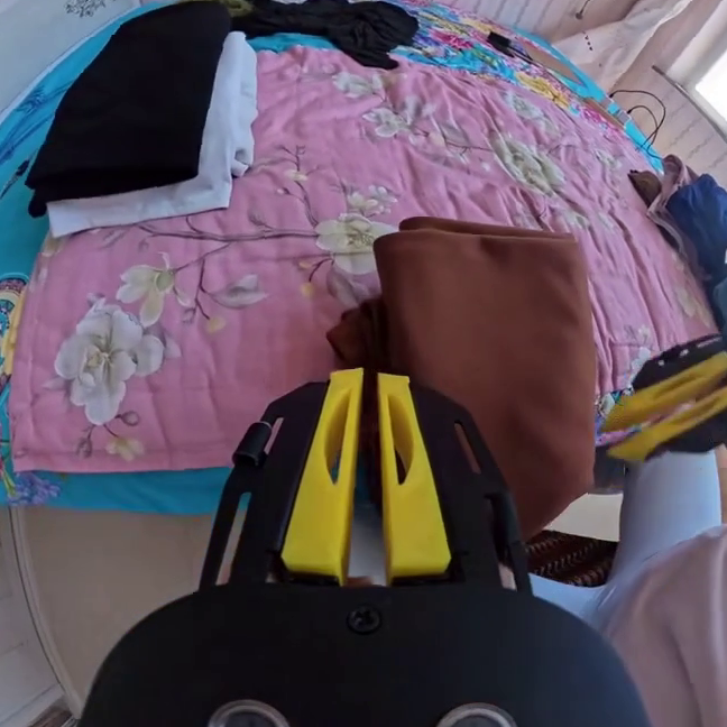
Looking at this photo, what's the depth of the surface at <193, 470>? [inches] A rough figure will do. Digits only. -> 12
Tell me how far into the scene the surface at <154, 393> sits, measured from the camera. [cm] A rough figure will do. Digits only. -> 28
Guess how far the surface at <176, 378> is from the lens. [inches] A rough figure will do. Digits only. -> 11
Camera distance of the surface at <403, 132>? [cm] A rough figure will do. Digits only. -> 47
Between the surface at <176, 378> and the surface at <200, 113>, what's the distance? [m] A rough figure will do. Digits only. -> 0.31
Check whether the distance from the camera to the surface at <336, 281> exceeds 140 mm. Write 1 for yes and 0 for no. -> 1
